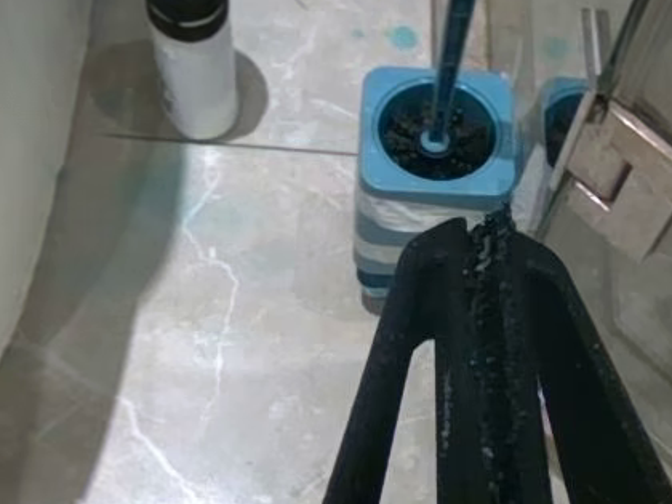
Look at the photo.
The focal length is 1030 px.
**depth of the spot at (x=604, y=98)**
~46.0 centimetres

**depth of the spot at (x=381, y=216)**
~63.0 centimetres

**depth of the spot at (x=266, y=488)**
~66.5 centimetres

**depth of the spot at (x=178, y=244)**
~74.8 centimetres

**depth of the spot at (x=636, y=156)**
~46.8 centimetres

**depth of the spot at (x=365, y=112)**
~62.6 centimetres

